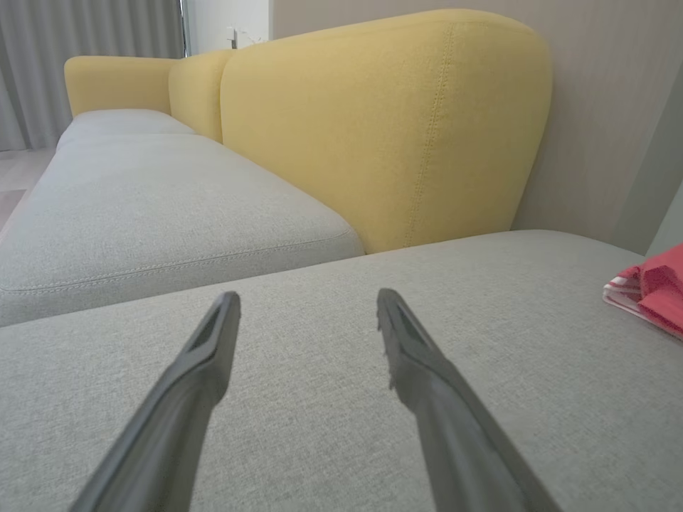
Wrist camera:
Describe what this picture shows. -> A gripper's two dark fingers reach over the light grey seat of a long sofa with a yellow backrest, with a folded red cloth-like item at the right edge and grey curtains in the background.
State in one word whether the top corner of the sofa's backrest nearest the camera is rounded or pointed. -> Rounded
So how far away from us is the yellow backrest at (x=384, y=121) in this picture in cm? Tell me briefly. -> Roughly 59.7 cm from the viewpoint.
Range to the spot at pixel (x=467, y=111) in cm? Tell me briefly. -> Around 54.7 cm.
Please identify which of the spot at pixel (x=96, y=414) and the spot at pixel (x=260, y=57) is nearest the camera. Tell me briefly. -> The nearer one is the spot at pixel (x=96, y=414).
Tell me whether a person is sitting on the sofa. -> No, nobody is sitting there.
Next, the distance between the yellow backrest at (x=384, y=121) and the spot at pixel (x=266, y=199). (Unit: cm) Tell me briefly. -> 24.2 cm
